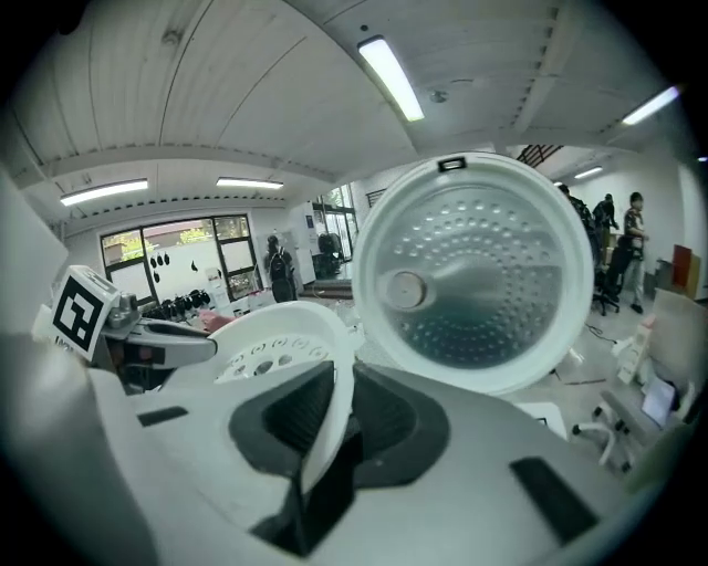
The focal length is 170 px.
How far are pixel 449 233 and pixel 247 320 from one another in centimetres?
23.6

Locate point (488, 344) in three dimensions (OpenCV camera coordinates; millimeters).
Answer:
(162, 70, 146)

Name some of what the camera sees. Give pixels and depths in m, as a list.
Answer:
- lid (475,272): 0.144 m

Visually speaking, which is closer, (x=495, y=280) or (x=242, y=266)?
(x=495, y=280)

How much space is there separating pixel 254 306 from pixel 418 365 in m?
3.83

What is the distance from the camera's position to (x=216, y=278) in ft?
10.01

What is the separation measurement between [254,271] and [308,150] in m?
3.08

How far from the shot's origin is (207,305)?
281.3 centimetres

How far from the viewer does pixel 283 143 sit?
1.93 m

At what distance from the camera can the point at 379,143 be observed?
7.532ft

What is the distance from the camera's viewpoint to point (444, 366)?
0.590 feet

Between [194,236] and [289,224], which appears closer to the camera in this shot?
[194,236]

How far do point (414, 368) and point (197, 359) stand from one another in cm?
25.9

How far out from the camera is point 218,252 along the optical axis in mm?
3338

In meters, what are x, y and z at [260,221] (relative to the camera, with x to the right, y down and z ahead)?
(-2.143, -1.576, 3.942)

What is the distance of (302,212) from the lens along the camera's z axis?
4823 millimetres

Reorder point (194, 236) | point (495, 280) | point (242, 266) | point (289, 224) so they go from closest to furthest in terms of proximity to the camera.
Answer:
point (495, 280)
point (194, 236)
point (242, 266)
point (289, 224)

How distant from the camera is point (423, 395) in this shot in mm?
62
